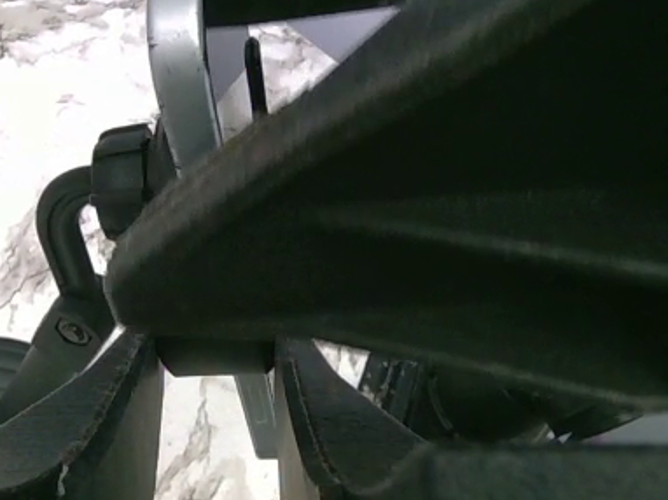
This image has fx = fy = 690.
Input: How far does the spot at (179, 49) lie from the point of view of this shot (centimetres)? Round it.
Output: 9 centimetres
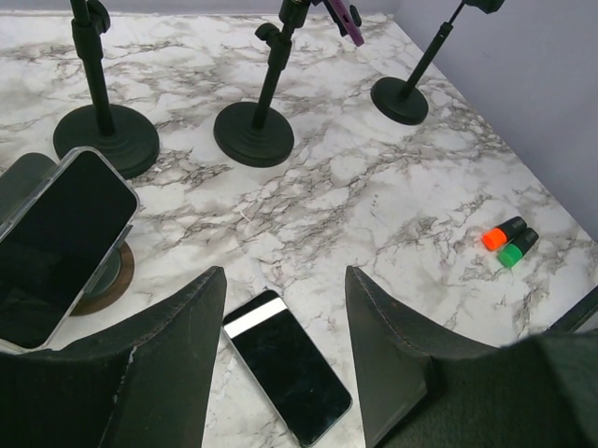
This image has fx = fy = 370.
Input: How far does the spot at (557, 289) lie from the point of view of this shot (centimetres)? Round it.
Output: 55 centimetres
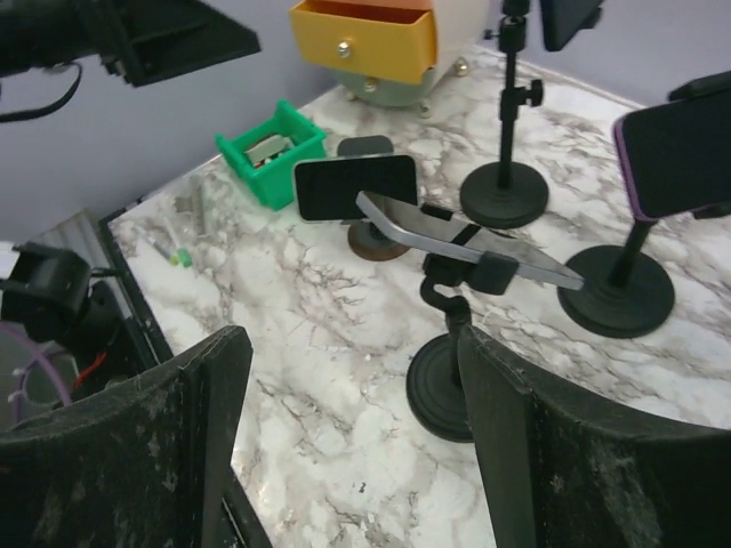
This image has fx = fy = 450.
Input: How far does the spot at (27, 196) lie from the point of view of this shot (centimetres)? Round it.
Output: 69 centimetres
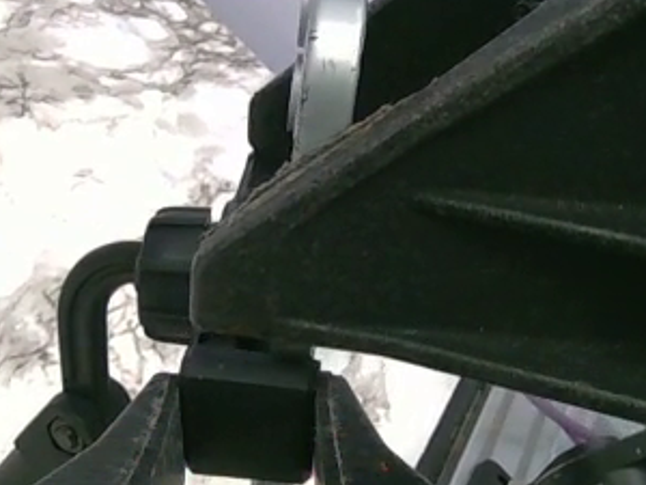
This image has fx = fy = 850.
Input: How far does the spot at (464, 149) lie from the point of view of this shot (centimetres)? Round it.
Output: 11 centimetres
